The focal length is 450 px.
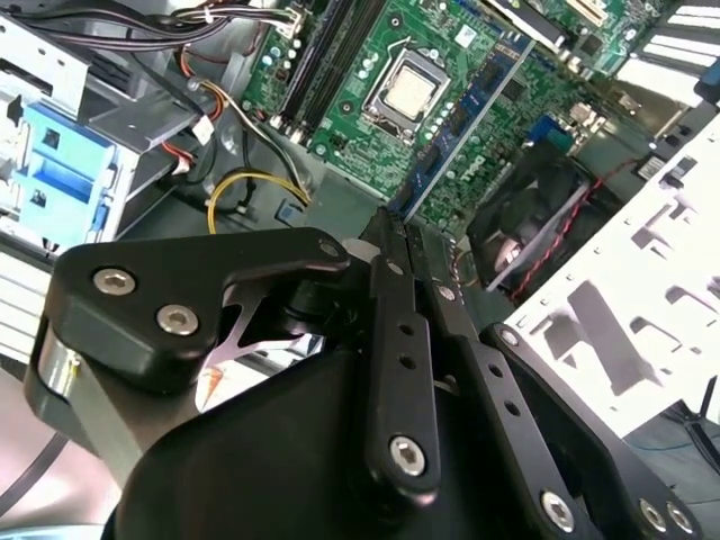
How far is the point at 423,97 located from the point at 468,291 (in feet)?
0.533

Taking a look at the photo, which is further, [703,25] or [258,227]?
[258,227]

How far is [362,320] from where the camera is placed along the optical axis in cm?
10.3

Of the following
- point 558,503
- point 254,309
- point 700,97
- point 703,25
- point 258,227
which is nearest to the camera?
point 558,503

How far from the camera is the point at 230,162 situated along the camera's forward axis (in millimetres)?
422

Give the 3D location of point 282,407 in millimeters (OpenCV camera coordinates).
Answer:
(-12, 23, 73)

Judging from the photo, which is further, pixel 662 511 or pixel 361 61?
pixel 361 61

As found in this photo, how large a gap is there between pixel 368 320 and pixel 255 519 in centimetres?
4.8

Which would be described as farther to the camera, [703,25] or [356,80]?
[356,80]

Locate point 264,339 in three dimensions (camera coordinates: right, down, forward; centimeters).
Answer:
(-2.3, 1.8, 11.0)

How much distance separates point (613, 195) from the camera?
0.252 meters

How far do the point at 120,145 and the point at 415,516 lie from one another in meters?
0.265

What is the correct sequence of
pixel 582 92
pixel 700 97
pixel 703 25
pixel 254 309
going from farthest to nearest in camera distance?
1. pixel 582 92
2. pixel 703 25
3. pixel 700 97
4. pixel 254 309

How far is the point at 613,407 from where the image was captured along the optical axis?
1.822ft

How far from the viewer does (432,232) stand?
0.431 metres

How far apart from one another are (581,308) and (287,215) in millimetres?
311

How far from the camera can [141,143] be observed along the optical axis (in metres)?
0.263

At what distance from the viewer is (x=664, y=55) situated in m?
0.299

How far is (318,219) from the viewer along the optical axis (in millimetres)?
333

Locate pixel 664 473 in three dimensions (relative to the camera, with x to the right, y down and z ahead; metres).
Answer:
(1.335, 0.903, 1.923)

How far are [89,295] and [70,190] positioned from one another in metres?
0.240

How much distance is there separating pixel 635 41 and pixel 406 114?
0.585 ft

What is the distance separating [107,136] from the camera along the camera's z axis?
0.254 metres
